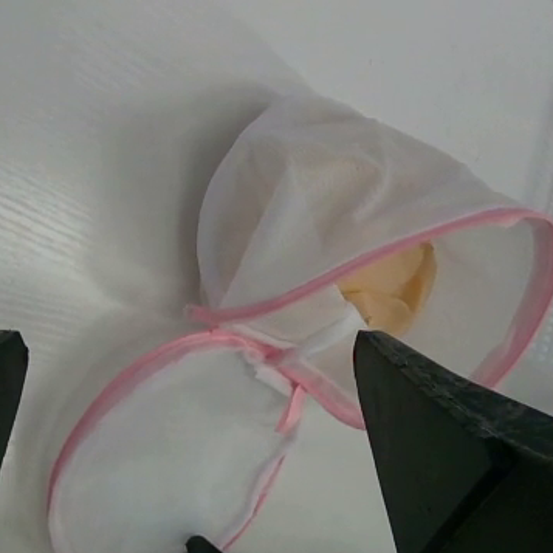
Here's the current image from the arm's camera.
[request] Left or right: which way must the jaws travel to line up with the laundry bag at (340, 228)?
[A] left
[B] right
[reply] B
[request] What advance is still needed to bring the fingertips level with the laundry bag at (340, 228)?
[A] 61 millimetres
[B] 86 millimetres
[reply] B
